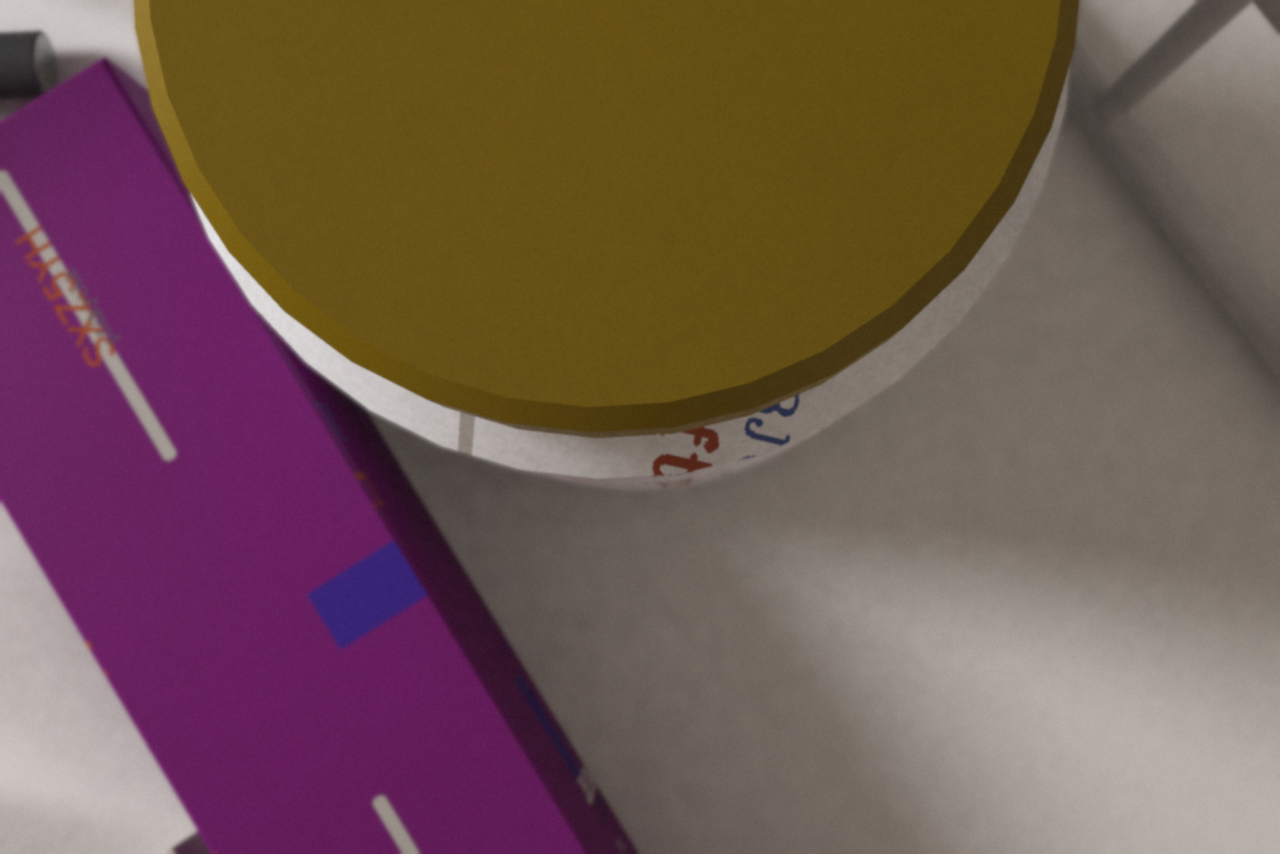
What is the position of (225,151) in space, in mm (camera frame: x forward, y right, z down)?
(136, -35, -23)

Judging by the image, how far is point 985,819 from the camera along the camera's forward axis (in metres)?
0.255

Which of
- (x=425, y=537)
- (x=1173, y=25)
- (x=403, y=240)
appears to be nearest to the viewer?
(x=403, y=240)

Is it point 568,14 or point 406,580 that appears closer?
point 568,14

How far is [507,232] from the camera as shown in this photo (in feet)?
0.443

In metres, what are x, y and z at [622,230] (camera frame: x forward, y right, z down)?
(0.135, -0.001, -0.016)

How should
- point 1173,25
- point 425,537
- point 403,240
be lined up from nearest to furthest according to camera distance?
point 403,240 → point 1173,25 → point 425,537

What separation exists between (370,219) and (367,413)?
0.126 meters

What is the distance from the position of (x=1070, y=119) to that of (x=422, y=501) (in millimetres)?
120

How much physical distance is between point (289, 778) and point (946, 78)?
0.440 ft

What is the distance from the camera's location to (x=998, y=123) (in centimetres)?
13.5

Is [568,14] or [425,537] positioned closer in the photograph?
[568,14]

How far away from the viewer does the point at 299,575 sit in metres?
0.219

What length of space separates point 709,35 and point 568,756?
139 millimetres

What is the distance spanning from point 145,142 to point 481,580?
8.5cm

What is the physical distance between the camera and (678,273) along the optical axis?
5.30 inches

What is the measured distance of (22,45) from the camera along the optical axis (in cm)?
25.5

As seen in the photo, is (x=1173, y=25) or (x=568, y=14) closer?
(x=568, y=14)

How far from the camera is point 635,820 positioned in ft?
0.842

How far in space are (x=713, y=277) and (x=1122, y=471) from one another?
0.469ft

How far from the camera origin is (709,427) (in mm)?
150

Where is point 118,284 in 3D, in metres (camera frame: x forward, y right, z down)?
(0.222, -0.071, -0.019)

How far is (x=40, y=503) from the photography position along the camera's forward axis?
0.221 meters
